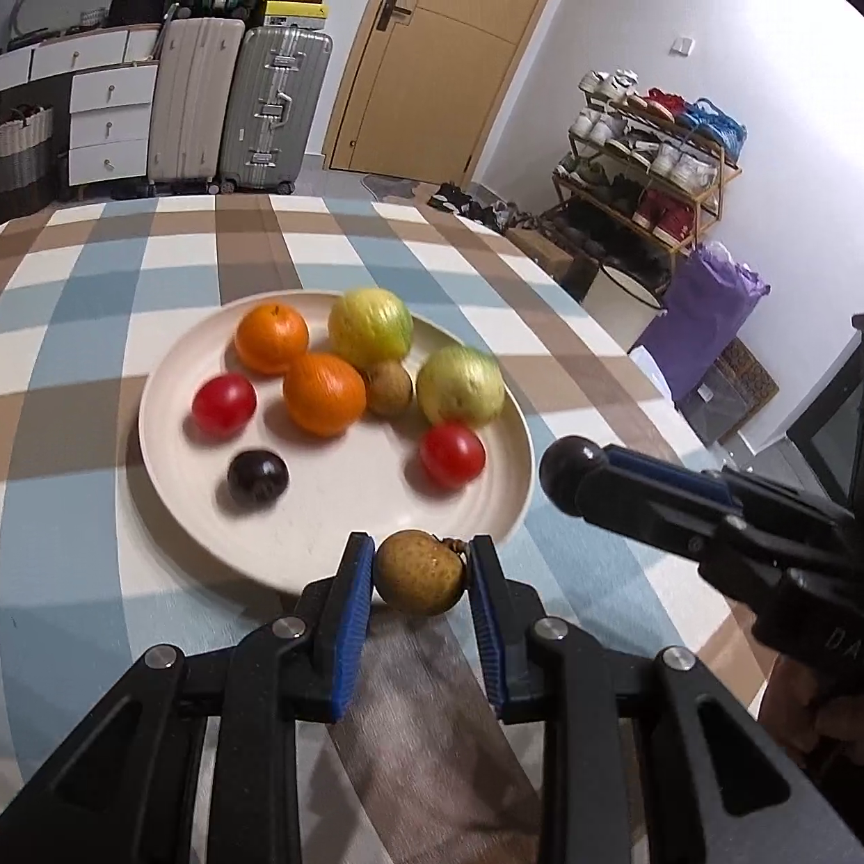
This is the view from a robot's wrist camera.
Relative to the camera, the cream plate sits at a depth of 9 inches.
The image puts the red tomato located at (453,456) at a depth of 9 inches.
Between the cream plate located at (364,478) and the red tomato located at (453,456), the distance is 2 inches.
